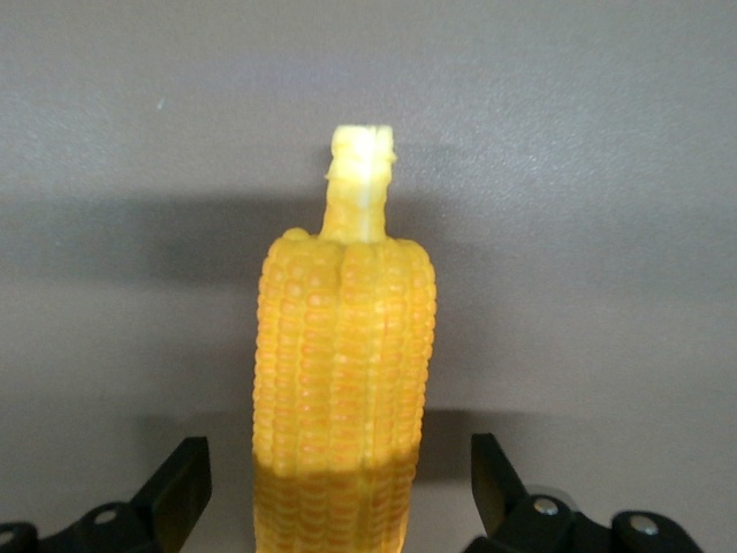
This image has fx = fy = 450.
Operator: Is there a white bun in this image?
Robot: No.
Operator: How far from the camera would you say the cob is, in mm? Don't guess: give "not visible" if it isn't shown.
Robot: 111 millimeters.
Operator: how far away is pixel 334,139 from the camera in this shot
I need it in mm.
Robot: 118 millimeters.
